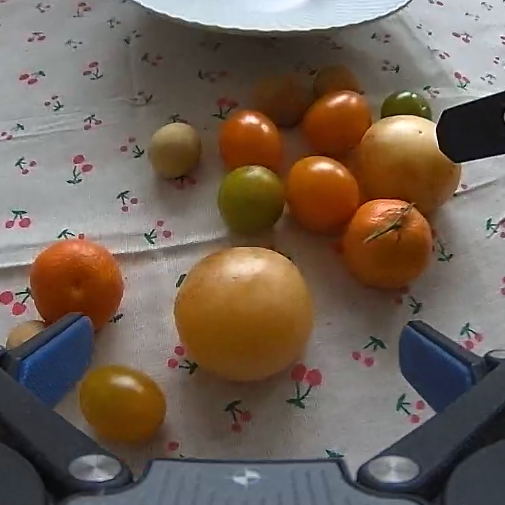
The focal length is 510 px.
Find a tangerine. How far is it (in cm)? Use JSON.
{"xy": [76, 274], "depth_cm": 18.3}
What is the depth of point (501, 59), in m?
0.325
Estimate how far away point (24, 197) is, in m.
0.240
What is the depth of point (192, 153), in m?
0.241
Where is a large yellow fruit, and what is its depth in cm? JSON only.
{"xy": [244, 315], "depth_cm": 17.1}
